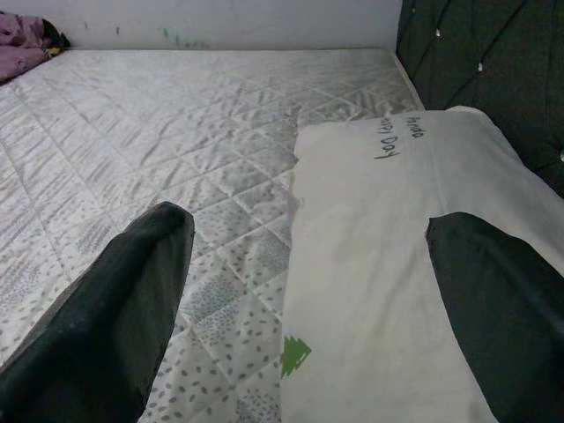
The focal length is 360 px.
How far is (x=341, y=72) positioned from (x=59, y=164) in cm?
80.2

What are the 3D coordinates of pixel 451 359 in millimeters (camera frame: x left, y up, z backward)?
(-123, -109, -259)

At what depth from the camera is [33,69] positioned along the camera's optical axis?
1.223m

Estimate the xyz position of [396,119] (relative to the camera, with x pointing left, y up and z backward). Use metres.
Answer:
(-0.176, 0.135, -0.547)

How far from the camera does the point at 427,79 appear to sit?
2.871 ft

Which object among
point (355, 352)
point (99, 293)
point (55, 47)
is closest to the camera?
point (99, 293)

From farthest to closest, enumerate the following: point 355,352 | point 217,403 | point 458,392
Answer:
point 217,403
point 355,352
point 458,392

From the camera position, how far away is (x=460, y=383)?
0.811 feet

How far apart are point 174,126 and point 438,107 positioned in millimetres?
612

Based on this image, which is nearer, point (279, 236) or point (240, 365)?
point (240, 365)

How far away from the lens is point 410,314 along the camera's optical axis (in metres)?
0.293

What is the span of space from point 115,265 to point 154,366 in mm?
26

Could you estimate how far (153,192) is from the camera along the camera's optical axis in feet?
2.213

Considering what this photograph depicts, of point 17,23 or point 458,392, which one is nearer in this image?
point 458,392

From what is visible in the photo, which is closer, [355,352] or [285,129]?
[355,352]

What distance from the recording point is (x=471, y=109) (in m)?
0.597

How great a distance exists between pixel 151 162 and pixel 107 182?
3.79 inches

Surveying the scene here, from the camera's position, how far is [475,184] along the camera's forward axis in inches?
14.92

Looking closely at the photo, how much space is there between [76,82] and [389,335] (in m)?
1.199

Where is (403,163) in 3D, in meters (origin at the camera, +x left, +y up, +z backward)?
(-0.146, 0.053, -0.430)

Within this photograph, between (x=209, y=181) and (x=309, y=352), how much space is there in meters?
0.447

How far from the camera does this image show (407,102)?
923 mm

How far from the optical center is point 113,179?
0.709m
